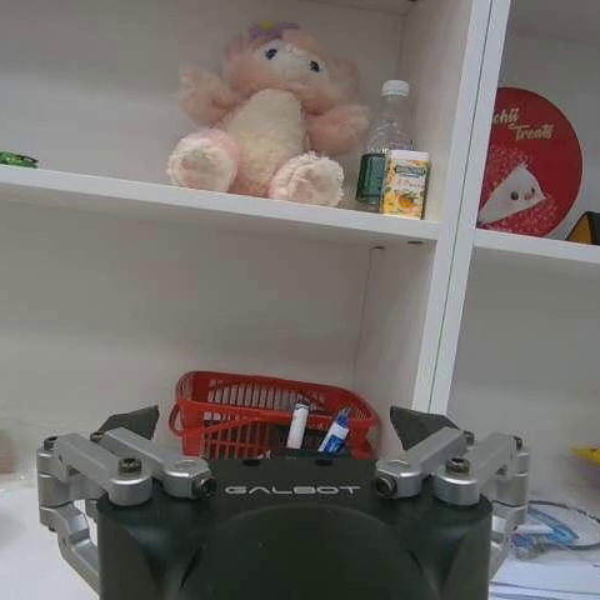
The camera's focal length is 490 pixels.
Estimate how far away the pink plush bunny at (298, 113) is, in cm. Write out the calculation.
Actual size ~ 23.1 cm
Edge pixels: (182, 98), (368, 123)
Size in pixels = sqrt((368 - 182)**2 + (123 - 98)**2) = 188 px
Depth = focal length * actual size / size in pixels = 490 * 23.1 / 188 = 60.2 cm
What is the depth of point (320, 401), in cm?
73.4
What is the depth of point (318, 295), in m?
0.74
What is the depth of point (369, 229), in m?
0.49
